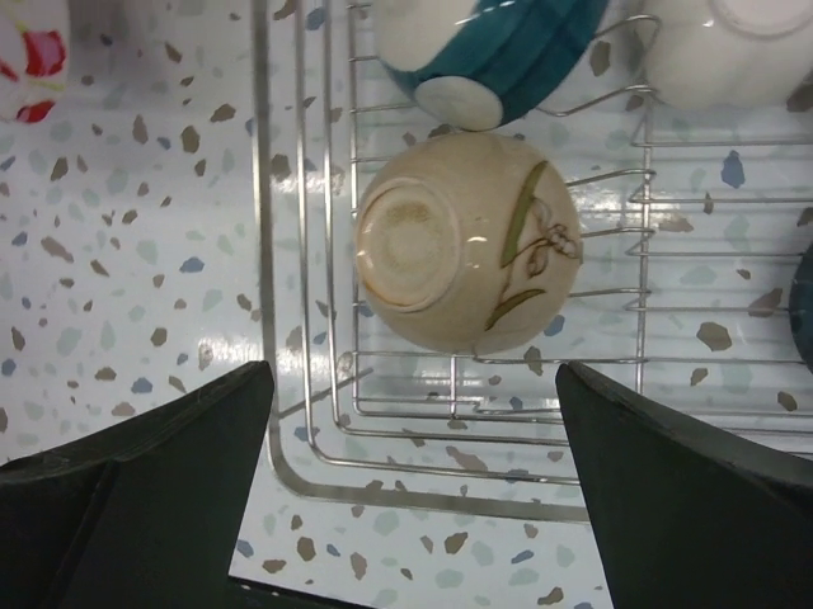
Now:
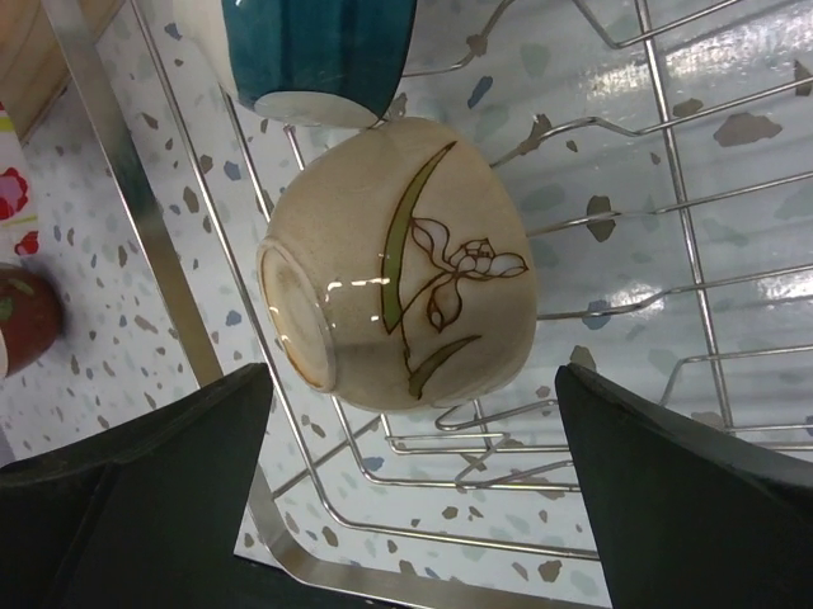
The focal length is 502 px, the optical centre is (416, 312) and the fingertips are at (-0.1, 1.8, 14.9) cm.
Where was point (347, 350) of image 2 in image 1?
[466, 272]
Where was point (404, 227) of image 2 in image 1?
[527, 200]
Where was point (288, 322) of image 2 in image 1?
[377, 252]
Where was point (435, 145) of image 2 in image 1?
[535, 157]
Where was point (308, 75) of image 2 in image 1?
[495, 75]
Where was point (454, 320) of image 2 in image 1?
[539, 273]
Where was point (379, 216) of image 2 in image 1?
[514, 186]
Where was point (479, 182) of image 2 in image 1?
[563, 190]
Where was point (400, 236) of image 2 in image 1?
[525, 204]
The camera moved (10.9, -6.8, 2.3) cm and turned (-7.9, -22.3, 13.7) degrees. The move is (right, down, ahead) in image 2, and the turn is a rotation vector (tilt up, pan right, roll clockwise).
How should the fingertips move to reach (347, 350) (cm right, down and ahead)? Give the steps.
In image 1: (466, 272)
Lens distortion: small
Corrected for the turn = (466, 272) rotated by (7.9, 22.3, -13.7) degrees = (662, 153)
Parallax in x = 662 - 347 = 315 px
Pixels from centre = 662 - 416 = 246 px
Depth = (focal length * move right - pixels from centre * move ahead) / parallax = (502 * 10.9 - 246 * 2.3) / 315 = (5471.8 - 565.8) / 315 = 4906 / 315 = 15.6 cm
Right of the camera = (x - centre x) * depth / focal length = (347 - 416) * 15.6 / 502 = -2.1 cm
Down from the camera = (y - centre y) * depth / focal length = (350 - 312) * 15.6 / 502 = 1.2 cm
From the fingertips = (right, down, depth) - fingertips = (-2.1, 1.2, 15.6) - (-0.1, 1.8, 14.9) = (-2.0, -0.6, 0.7) cm
Between the fingers? maybe
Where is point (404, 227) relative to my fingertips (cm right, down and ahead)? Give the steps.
In image 1: (527, 200)
Lens distortion: small
Corrected for the turn = (527, 200) rotated by (7.9, 22.3, -13.7) degrees = (725, 41)
Parallax in x = 725 - 404 = 321 px
Pixels from centre = 725 - 416 = 309 px
Depth = (focal length * move right - pixels from centre * move ahead) / parallax = (502 * 10.9 - 309 * 2.3) / 321 = (5471.8 - 710.7) / 321 = 4761.1 / 321 = 14.8 cm
Right of the camera = (x - centre x) * depth / focal length = (404 - 416) * 14.8 / 502 = -0.4 cm
Down from the camera = (y - centre y) * depth / focal length = (227 - 312) * 14.8 / 502 = -2.5 cm
From the fingertips = (right, down, depth) - fingertips = (-0.4, -2.5, 14.8) - (-0.1, 1.8, 14.9) = (-0.3, -4.3, -0.1) cm
Between the fingers? no
